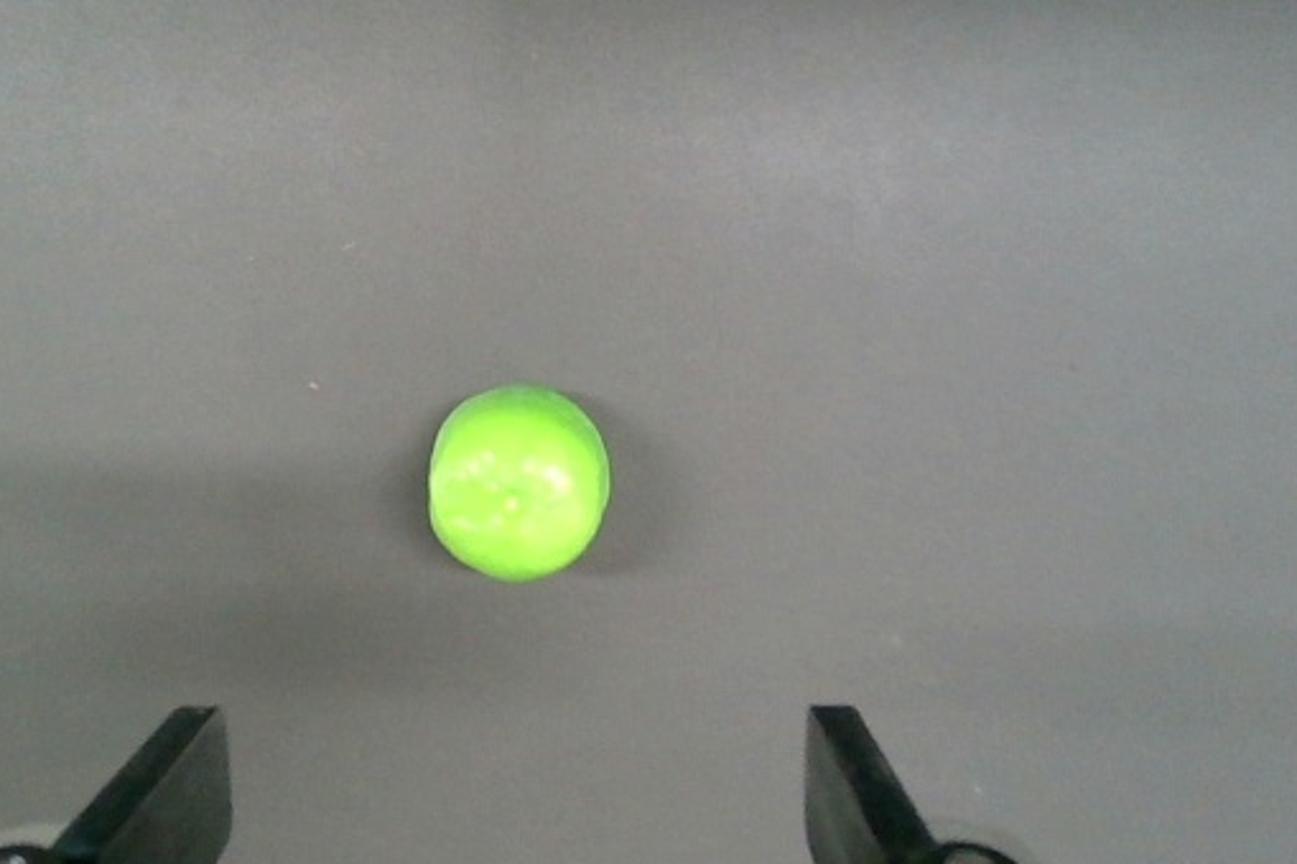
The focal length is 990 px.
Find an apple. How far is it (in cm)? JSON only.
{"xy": [518, 482], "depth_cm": 38.2}
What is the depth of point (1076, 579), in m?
0.452
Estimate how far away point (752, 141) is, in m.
0.424
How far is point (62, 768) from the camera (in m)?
0.474
